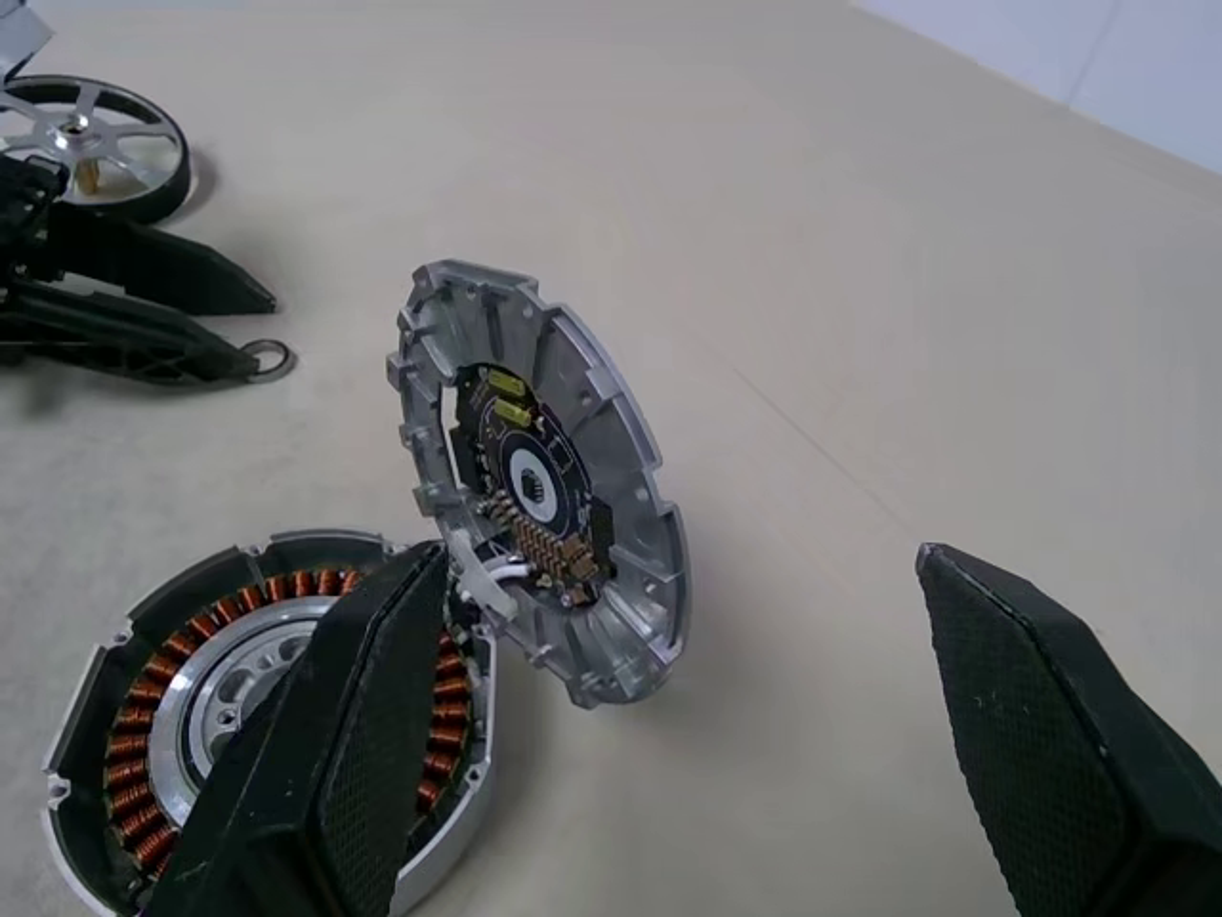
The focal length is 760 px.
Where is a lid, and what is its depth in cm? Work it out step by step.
Pixel: (527, 438)
Edges: (436, 263), (643, 695)
Apparent size = sqrt((643 - 436)^2 + (695 - 263)^2) = 479 px
Physical size: about 8.8 cm
Distance = focal length * physical size / apparent size = 760 * 8.8 / 479 = 14.0 cm
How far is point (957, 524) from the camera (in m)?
0.24
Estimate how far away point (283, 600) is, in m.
0.18
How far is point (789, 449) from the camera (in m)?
0.26
